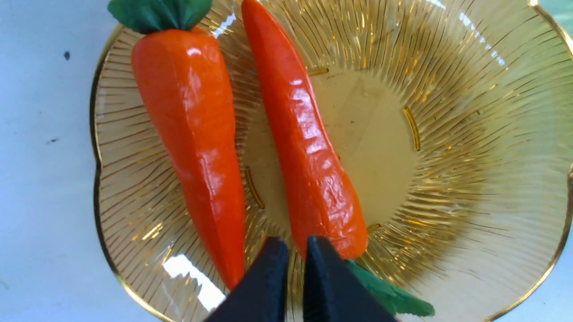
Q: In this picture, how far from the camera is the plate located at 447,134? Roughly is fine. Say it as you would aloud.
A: two hundred thirty-two millimetres
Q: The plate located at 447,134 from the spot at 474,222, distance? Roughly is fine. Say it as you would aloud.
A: fifty-five millimetres
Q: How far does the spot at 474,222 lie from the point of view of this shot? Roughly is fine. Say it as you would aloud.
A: two hundred thirty-eight millimetres
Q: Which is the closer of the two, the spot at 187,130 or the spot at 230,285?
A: the spot at 187,130
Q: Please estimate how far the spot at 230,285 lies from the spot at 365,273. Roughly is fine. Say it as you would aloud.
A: seventy-one millimetres
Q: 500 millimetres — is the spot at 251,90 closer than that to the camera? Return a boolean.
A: true
